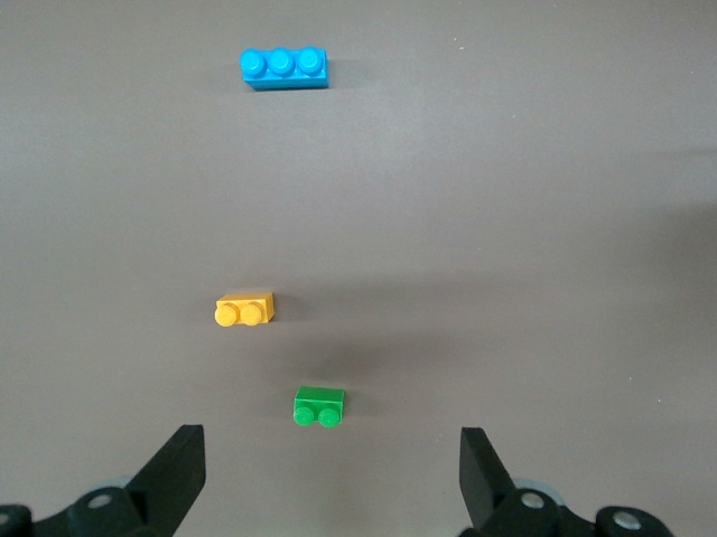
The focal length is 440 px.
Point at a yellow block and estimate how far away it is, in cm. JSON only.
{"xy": [244, 310], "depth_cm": 52.2}
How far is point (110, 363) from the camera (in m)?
0.59
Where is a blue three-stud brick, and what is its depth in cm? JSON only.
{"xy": [286, 67], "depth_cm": 47.9}
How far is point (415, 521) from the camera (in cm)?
63.2
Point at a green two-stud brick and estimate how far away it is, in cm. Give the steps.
Location: (319, 406)
Edges: (293, 405), (342, 409)
Span in pixels = sqrt((342 - 293)^2 + (409 - 405)^2) = 49 px
True span ≈ 6.4 cm
Depth = focal length * true span / span in pixels = 440 * 6.4 / 49 = 57.5 cm
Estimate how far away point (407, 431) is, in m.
0.60
